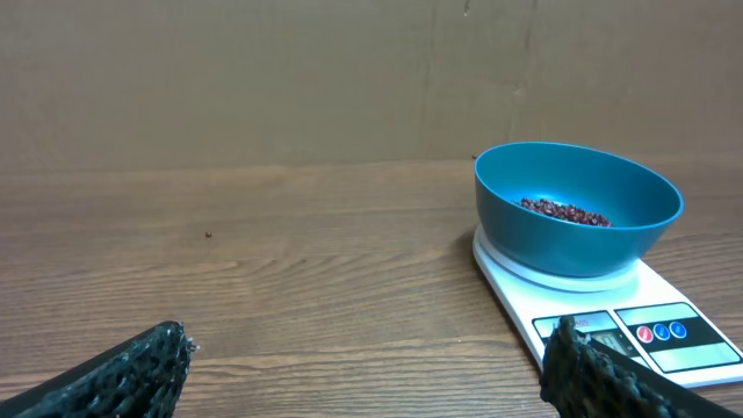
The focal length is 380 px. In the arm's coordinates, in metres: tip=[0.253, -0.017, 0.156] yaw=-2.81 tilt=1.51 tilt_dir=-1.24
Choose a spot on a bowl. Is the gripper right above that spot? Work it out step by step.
Bowl: pixel (569, 238)
Where the gripper would land: below the picture
Error right in the picture ≈ 0.147 m
Error up in the picture ≈ 0.163 m
Picture right, in the arm's axes = (cos(yaw), sin(yaw)) = (cos(-2.81), sin(-2.81)) = (-0.946, -0.326)
Picture up, in the arm's axes = (-sin(yaw), cos(yaw)) = (0.326, -0.946)
Move = error right · picture right + error up · picture up = 0.147 · (-0.946, -0.326) + 0.163 · (0.326, -0.946) = (-0.086, -0.202) m
Target = tip + move = (0.253, -0.017) + (-0.086, -0.202) = (0.167, -0.219) m
Length of the move = √((-0.086)² + (-0.202)²) = 0.220 m
Lined up (within 0.02 m)? 0.220 ≥ 0.02, so no
